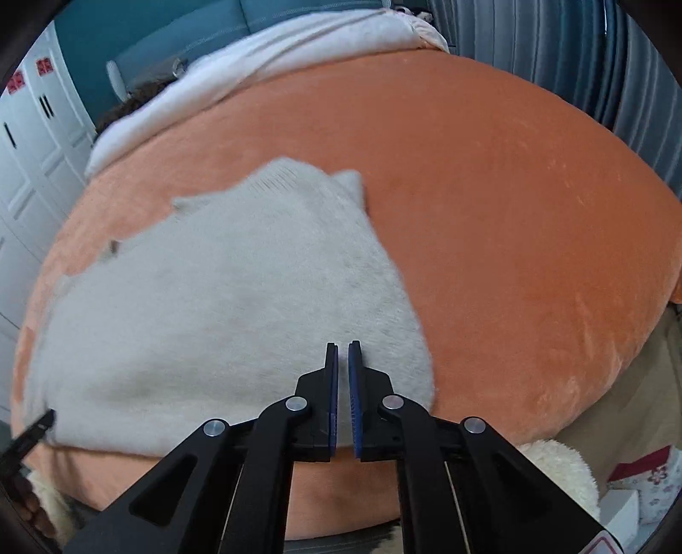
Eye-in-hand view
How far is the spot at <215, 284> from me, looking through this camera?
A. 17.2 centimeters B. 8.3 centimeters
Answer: A.
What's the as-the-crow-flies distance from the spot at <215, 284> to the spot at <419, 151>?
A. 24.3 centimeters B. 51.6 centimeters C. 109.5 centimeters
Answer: A.
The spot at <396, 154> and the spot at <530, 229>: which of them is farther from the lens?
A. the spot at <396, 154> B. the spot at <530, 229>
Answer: A.
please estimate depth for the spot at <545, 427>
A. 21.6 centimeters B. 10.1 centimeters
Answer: B.
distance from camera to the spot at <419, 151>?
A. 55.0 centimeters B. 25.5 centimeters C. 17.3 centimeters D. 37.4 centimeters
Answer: B.
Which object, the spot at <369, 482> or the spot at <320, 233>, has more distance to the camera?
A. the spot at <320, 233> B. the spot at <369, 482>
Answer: A.
